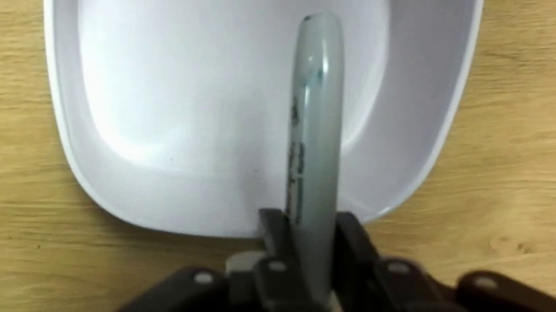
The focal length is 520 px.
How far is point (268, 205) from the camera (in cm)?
29.7
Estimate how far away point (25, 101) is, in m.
0.27
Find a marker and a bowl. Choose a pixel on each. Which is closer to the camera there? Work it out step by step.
Marker: pixel (316, 111), depth ≈ 14.8 cm
Bowl: pixel (199, 205), depth ≈ 28.1 cm
Depths: 14.8 < 28.1
Answer: marker
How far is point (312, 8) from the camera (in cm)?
27.2
